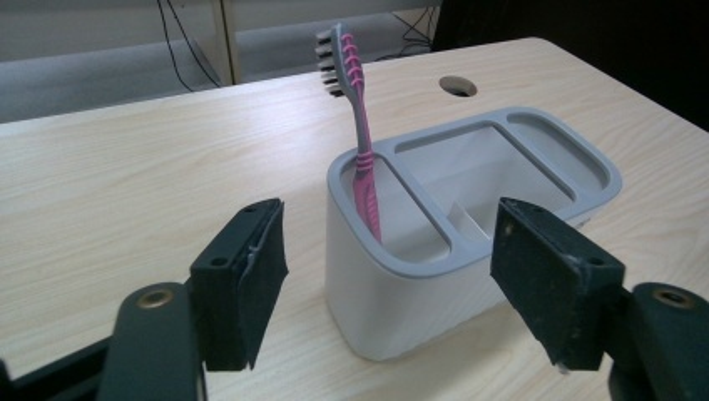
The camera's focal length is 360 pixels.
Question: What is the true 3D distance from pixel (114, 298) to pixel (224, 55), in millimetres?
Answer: 1381 mm or so.

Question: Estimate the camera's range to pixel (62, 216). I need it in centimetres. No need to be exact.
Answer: Depth: 27 cm.

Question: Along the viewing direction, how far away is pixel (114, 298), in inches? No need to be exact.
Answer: 9 in.

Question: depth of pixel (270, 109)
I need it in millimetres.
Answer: I'd estimate 380 mm.

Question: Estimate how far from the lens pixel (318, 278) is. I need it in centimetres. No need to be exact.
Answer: Looks like 26 cm.

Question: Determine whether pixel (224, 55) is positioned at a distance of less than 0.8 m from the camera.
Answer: No

